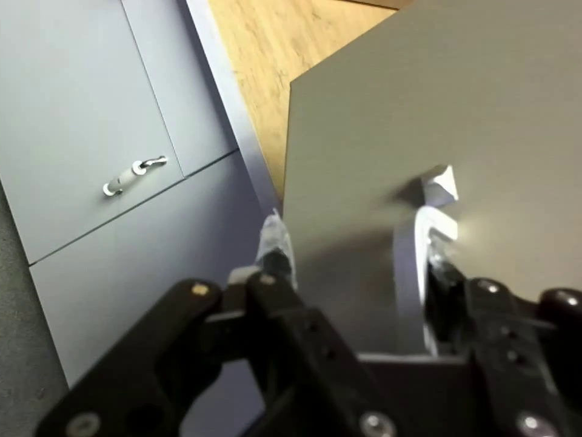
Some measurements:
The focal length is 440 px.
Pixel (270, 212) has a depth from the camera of 46.7 cm.
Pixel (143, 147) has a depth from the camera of 61.6 cm.
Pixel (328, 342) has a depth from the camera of 9.3 cm.
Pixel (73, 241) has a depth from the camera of 84.1 cm.
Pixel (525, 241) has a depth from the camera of 14.2 cm.
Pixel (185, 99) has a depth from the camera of 53.5 cm.
